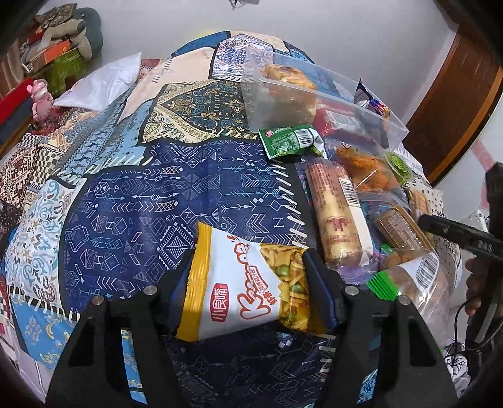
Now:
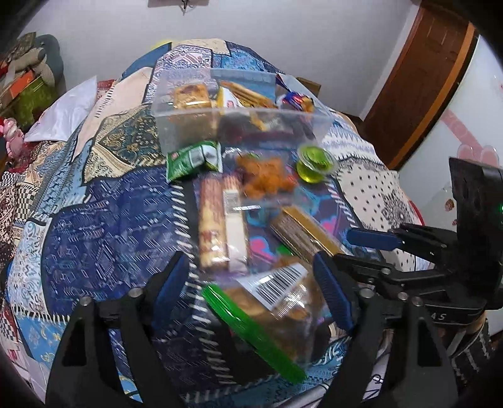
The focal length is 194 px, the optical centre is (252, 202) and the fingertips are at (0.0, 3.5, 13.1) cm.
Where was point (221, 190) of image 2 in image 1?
[336, 177]
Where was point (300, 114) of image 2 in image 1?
[384, 120]
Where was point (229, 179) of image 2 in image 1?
[339, 167]
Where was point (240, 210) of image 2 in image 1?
[358, 201]
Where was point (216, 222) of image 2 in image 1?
[342, 210]
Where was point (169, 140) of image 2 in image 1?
[265, 115]
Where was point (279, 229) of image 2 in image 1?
[387, 226]
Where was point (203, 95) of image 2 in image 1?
[304, 78]
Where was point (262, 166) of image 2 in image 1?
[377, 160]
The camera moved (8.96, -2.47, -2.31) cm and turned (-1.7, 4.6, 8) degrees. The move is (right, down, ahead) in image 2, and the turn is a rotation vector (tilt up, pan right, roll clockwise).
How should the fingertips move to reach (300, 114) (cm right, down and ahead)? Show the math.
In image 1: (384, 120)
Lens distortion: too large to triangulate
Estimated depth ≈ 24.0 cm
Right of the camera ≈ 6.6 cm
Down from the camera ≈ -12.1 cm
Offset = (right, down, depth) - fingertips = (6.6, -12.1, 24.0) - (0.0, 3.5, 13.1) = (6.6, -15.6, 10.9) cm
Between the fingers? no
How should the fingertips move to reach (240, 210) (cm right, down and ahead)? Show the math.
In image 1: (358, 201)
Lens distortion: too large to triangulate
Estimated depth ≈ 17.9 cm
Right of the camera = (x - centre x) · depth / focal length = (240 - 252) · 17.9 / 194 = -1.1 cm
Down from the camera = (y - centre y) · depth / focal length = (210 - 202) · 17.9 / 194 = 0.7 cm
Offset = (right, down, depth) - fingertips = (-1.1, 0.7, 17.9) - (0.0, 3.5, 13.1) = (-1.1, -2.8, 4.8) cm
Between the fingers? no
